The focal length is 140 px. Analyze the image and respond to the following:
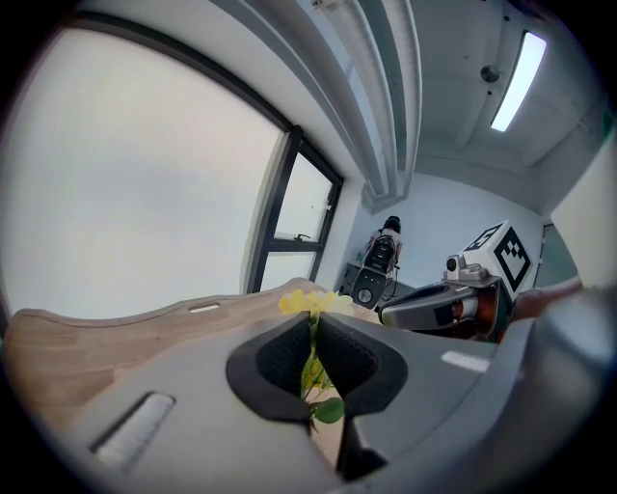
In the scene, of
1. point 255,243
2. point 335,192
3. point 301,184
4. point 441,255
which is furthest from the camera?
point 441,255

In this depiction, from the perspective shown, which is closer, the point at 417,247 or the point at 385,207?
the point at 417,247

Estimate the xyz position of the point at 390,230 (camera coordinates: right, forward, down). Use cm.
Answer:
(103.0, 170.6, -15.2)

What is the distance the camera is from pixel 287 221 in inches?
49.36

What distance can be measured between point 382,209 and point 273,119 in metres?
2.227

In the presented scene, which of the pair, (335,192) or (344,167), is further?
(335,192)

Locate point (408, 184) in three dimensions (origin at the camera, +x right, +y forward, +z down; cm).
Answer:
(135.0, 170.0, -78.8)

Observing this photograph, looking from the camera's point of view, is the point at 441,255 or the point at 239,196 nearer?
the point at 239,196

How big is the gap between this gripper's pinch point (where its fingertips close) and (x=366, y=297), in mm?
1493

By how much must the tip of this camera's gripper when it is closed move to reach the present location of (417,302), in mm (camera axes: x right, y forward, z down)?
(107, 18, 11)

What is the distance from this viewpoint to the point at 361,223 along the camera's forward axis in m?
2.067

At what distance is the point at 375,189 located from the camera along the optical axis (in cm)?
221.1

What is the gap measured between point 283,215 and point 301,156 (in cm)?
52.5

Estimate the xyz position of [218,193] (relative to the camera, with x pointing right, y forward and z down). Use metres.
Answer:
(-0.522, 0.730, -0.278)

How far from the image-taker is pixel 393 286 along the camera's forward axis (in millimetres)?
1993

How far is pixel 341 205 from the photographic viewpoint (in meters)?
1.689

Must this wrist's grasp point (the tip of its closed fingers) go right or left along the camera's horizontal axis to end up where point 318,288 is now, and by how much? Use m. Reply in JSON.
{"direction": "right", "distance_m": 0.051}

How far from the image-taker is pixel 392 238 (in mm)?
1506

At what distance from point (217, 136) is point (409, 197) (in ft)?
8.856

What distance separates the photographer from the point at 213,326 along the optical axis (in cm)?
37.2

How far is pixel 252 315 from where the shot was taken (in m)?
0.496

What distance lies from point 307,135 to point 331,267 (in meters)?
1.391

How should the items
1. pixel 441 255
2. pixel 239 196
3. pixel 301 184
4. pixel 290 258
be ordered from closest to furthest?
1. pixel 239 196
2. pixel 301 184
3. pixel 290 258
4. pixel 441 255

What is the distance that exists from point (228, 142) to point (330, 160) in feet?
3.165

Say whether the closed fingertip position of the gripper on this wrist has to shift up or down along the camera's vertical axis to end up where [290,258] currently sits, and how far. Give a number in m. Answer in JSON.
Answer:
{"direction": "down", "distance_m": 0.106}

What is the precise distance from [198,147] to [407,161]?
1725 mm

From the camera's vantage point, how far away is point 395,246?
1.498 m
